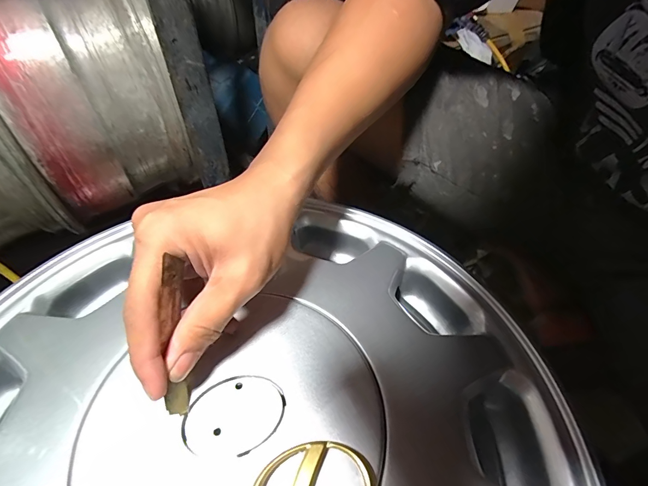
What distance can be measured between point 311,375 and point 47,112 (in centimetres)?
44.6

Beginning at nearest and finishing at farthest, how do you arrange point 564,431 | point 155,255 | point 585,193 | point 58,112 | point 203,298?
point 155,255
point 203,298
point 564,431
point 585,193
point 58,112

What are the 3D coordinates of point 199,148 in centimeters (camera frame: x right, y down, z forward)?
(-17.7, -13.5, 51.0)

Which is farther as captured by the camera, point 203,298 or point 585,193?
point 585,193

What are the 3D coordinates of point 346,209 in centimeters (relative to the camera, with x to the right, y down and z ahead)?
(2.3, -3.3, 35.8)

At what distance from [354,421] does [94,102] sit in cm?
48.3

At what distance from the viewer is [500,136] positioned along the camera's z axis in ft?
1.253

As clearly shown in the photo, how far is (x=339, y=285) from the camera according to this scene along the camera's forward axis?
286 mm

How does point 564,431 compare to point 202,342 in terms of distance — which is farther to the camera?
point 564,431

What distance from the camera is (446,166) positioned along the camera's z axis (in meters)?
0.395

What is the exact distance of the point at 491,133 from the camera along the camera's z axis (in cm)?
38.1

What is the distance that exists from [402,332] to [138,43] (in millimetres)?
470

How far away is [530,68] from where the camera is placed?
1097 millimetres

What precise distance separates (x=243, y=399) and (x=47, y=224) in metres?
0.504

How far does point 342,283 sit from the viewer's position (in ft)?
0.948

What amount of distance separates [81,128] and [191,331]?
1.313 feet

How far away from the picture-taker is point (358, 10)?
273 mm

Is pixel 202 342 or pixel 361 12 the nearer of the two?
pixel 202 342

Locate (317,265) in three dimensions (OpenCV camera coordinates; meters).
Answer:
(-0.006, 0.019, 0.299)

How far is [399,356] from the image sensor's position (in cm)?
25.0

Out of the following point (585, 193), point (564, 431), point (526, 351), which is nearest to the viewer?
point (564, 431)

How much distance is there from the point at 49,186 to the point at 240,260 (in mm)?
421

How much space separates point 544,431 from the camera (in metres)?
0.232
